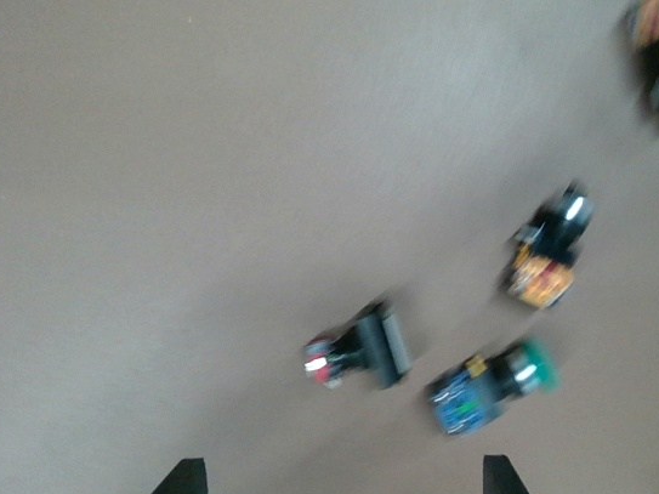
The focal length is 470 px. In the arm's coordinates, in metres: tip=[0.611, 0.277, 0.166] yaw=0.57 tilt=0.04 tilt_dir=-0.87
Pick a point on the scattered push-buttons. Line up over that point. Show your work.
Scattered push-buttons: at (357, 345)
Where the gripper would land: (356, 352)
Gap right in the picture ≈ 0.000 m
Gap up in the picture ≈ 0.004 m
Picture right, in the arm's axes = (cos(yaw), sin(yaw)) = (cos(0.57), sin(0.57)) = (0.842, 0.540)
Picture up, in the arm's axes = (-sin(yaw), cos(yaw)) = (-0.540, 0.842)
Move = gap right × picture right + gap up × picture up = 0.000 × (0.842, 0.540) + 0.004 × (-0.540, 0.842) = (-0.002, 0.003) m
Goal = tip + move = (0.611, 0.277) + (-0.002, 0.003) = (0.609, 0.280) m
Length of the move = √((-0.002)² + 0.003²) = 0.004 m
Already lined up (within 0.02 m)? 0.004 < 0.02, so yes
